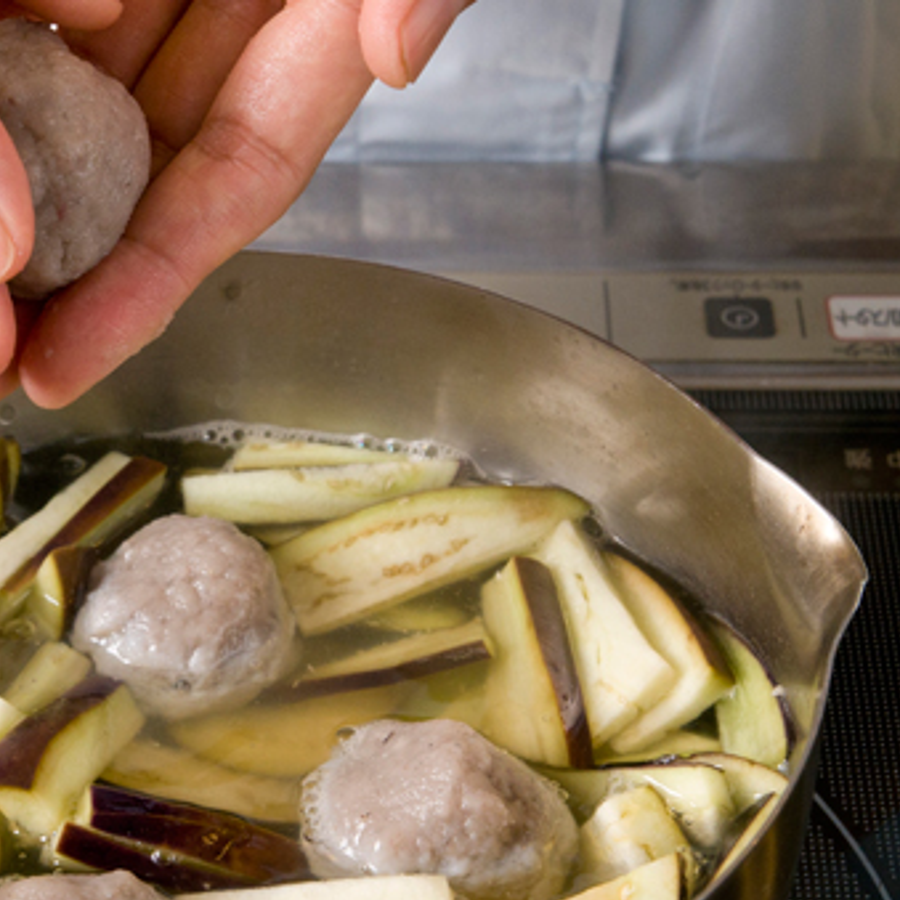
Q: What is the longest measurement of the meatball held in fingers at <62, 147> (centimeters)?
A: 4.0 centimeters
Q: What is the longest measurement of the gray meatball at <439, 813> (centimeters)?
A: 4.5 centimeters
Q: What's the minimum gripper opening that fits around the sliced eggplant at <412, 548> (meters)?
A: 0.018 meters
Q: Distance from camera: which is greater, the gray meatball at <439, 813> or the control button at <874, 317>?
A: the control button
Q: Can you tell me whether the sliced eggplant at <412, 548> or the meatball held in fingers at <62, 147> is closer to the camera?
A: the meatball held in fingers
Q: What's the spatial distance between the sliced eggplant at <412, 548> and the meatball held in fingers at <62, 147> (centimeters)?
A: 11.3 centimeters
